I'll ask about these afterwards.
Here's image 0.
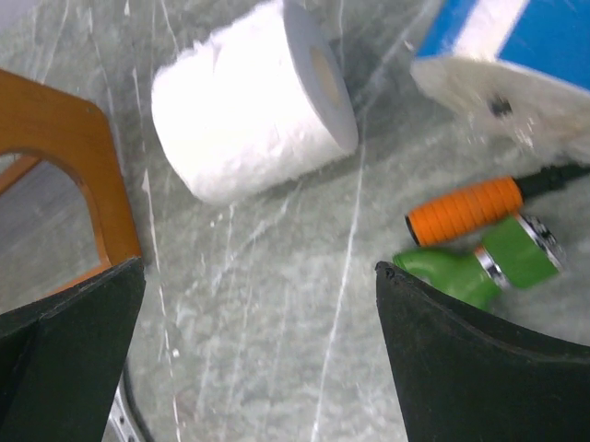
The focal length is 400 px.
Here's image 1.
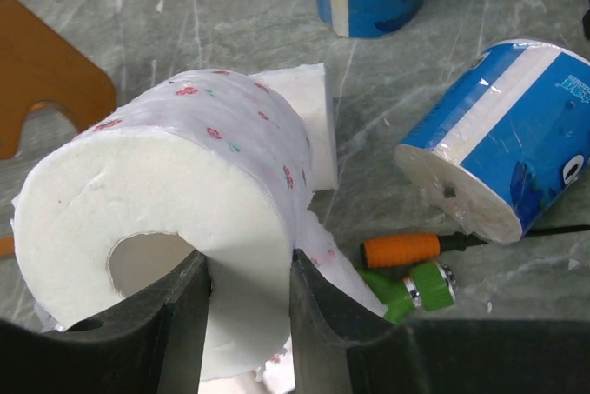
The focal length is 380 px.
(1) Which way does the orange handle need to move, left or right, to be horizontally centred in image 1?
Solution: left
